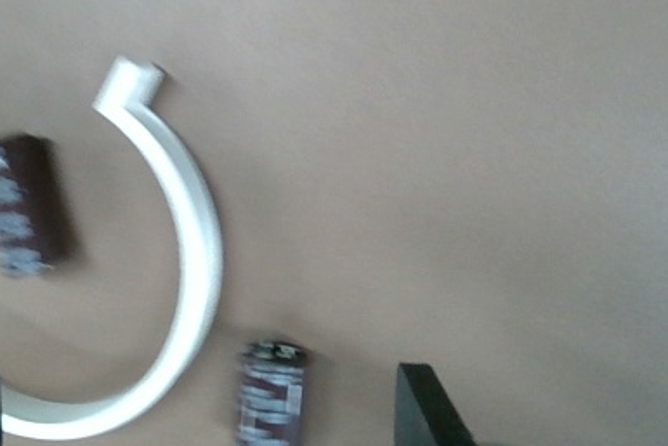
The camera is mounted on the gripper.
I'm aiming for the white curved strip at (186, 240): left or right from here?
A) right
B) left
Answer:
B)
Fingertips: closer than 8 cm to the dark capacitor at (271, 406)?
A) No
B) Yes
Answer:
A)
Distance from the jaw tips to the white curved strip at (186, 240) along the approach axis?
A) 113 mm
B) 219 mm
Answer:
A)
